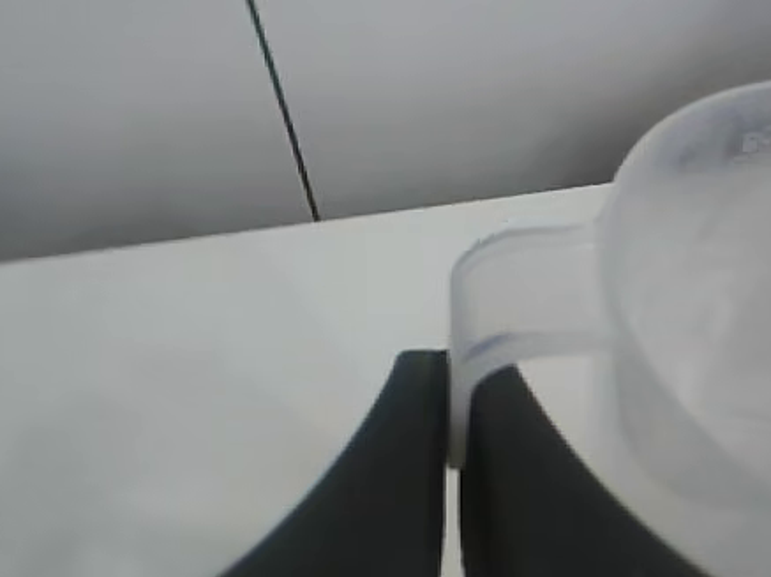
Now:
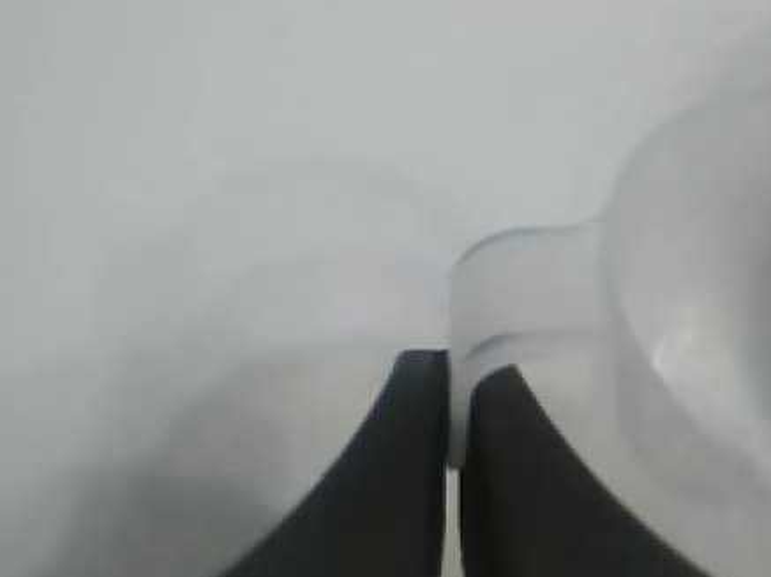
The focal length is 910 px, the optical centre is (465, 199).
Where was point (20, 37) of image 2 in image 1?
[18, 547]
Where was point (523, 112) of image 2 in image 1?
hidden
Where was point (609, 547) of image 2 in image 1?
on the gripper
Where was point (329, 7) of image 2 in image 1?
[247, 474]
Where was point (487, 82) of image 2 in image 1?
hidden
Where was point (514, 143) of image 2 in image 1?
out of view
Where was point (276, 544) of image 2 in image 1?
on the gripper
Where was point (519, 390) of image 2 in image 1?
on the gripper
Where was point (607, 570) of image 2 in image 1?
on the gripper
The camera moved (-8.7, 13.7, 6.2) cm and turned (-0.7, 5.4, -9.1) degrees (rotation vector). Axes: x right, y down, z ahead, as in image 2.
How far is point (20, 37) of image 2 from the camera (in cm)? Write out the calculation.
In image 1: (18, 547)
Lens distortion: small
Without the rotation = (18, 547) rotated by (0.7, -5.4, 9.1) degrees = (-144, 468)
Parallax in y = 468 − 37 = 431 px
Pixels from centre = 468 − 199 = 269 px
Depth = (focal length × move down − pixels from centre × move ahead) ÷ parallax = (910 × 13.7 − 269 × 6.2) ÷ 431 = (12467 − 1667.8) ÷ 431 = 10799.2 ÷ 431 = 25.1 cm
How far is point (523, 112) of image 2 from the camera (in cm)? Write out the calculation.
In image 1: hidden, so can't triangulate
Depth by eye ≈ 25.4 cm
